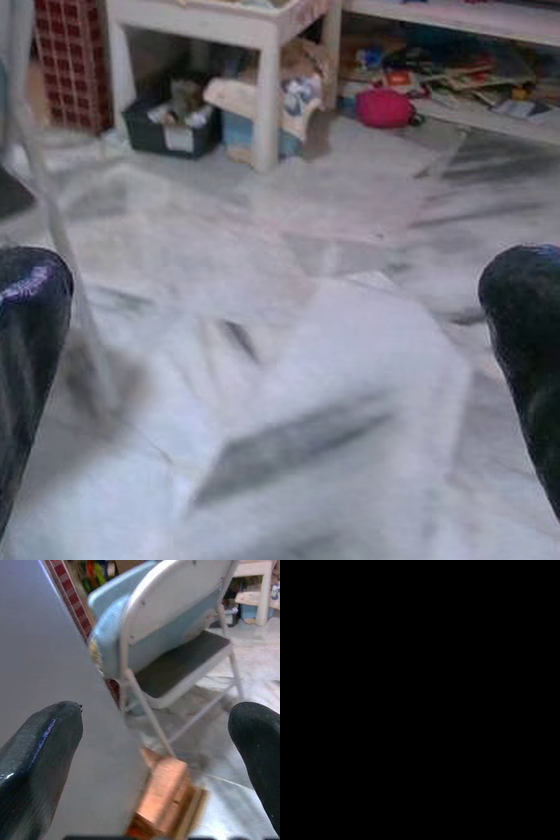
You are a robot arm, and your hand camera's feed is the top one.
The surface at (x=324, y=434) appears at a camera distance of 102.9 cm.
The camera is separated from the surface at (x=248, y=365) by 112.6 cm.
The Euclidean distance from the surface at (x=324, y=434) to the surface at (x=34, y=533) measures 43.4 cm.
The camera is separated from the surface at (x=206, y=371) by 111.1 cm.
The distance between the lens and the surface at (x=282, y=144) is 162.9 cm.
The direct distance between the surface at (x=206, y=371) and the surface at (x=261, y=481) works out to 22.3 cm.
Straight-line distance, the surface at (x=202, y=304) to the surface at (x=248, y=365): 16.9 cm.
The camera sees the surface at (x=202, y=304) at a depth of 123.1 cm.
